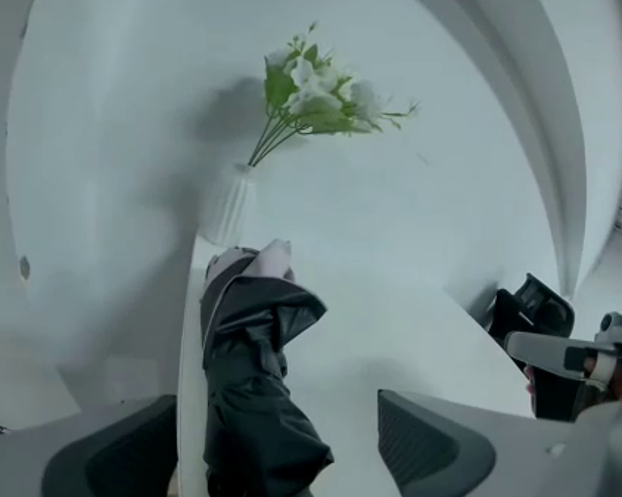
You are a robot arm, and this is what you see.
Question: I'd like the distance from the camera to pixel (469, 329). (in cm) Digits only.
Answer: 51.8

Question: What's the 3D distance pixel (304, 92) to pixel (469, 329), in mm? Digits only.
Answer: 641

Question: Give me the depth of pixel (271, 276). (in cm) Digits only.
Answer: 14.5

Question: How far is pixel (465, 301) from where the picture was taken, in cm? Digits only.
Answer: 88.3

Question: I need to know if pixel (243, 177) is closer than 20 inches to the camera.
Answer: yep

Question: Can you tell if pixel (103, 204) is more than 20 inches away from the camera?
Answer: nope

